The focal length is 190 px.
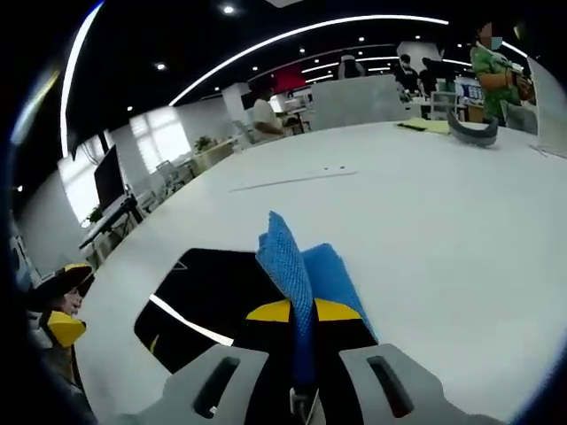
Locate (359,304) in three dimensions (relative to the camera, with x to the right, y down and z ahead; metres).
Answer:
(0.042, 0.056, 0.108)

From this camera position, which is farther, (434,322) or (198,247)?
(198,247)

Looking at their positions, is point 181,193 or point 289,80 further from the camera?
point 289,80

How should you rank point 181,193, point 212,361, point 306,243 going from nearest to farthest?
point 212,361 → point 306,243 → point 181,193

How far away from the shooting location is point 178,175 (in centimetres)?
336.2

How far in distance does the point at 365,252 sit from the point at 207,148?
13.556ft

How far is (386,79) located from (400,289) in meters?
0.991

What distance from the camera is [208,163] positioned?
317.4 cm

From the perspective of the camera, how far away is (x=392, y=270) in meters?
0.137

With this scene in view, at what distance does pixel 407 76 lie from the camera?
240.4 cm

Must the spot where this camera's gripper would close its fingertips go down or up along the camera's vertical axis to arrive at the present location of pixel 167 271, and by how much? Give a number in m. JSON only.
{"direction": "down", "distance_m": 0.025}

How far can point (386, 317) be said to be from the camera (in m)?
0.107

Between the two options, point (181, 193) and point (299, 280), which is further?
point (181, 193)

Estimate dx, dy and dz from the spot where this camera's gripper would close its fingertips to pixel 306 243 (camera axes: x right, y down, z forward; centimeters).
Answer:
(0.2, -2.8, 7.3)

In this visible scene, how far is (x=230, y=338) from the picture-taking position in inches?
4.74

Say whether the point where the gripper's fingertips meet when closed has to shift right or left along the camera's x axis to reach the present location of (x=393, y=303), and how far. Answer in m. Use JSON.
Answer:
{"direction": "right", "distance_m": 0.062}

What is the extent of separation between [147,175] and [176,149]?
111.1 centimetres

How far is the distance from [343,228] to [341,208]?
0.042 m

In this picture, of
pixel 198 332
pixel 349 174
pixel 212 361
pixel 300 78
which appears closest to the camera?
pixel 212 361

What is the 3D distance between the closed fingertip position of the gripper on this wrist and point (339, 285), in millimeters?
25

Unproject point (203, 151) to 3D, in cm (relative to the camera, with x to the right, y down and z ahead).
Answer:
(-183.2, -133.5, 330.5)

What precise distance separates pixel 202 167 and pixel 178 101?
277.8cm

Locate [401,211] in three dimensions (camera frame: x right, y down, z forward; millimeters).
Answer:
(127, -8, 194)

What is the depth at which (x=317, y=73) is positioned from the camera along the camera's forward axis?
14.782ft

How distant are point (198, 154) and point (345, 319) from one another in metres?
3.944

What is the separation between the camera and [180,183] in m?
3.386

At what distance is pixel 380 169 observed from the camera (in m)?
0.301
